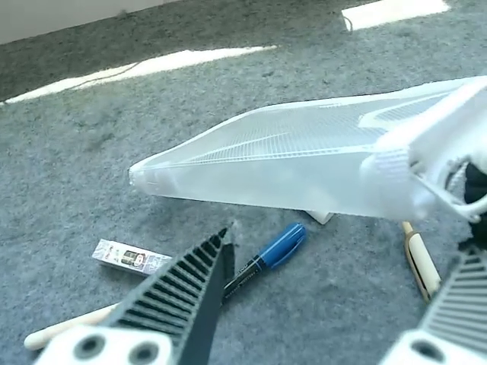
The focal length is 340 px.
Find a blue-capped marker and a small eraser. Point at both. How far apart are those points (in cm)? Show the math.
Blue-capped marker: at (281, 249), depth ≈ 25.6 cm
Small eraser: at (119, 255), depth ≈ 26.2 cm
Difference in the image plane ≈ 12.3 cm
Depth difference = 26.2 - 25.6 = 0.6 cm
Straight-line distance = √(difference in the image plane² + depth difference²) = √(12.3² + 0.6²) = 12.3 cm
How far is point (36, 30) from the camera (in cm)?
45.1
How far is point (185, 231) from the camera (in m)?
0.283
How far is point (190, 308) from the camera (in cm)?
8.6
